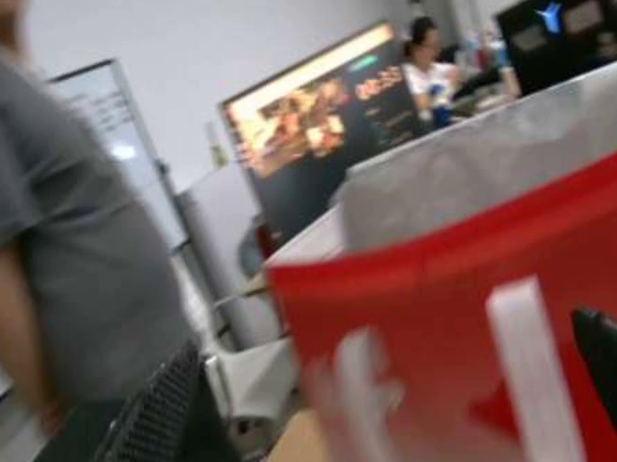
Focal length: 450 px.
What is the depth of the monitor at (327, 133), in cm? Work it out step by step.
Physical size: about 56.5 cm
Edge pixels: (248, 175), (408, 92)
Size in the image = sqrt((408 - 248)^2 + (175 - 92)^2) = 180 px
Depth = focal length * physical size / size in the image = 450 * 56.5 / 180 = 141.2 cm
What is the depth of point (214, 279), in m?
2.90
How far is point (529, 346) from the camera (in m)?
0.23
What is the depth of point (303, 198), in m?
1.37
